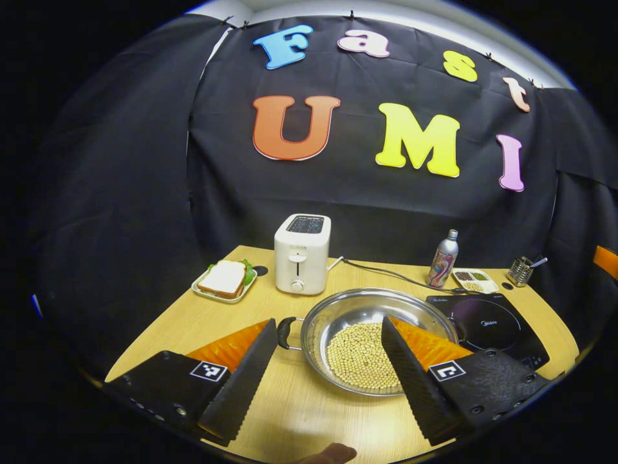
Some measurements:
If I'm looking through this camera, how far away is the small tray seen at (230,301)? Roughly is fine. 40 centimetres.
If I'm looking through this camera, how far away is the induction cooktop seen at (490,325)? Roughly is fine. 25 centimetres.
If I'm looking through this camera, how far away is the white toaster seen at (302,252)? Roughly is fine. 42 centimetres.
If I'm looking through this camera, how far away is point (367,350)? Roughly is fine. 29 centimetres.
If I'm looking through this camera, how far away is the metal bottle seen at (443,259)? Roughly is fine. 45 centimetres.
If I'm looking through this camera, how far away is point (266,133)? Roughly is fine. 64 centimetres.
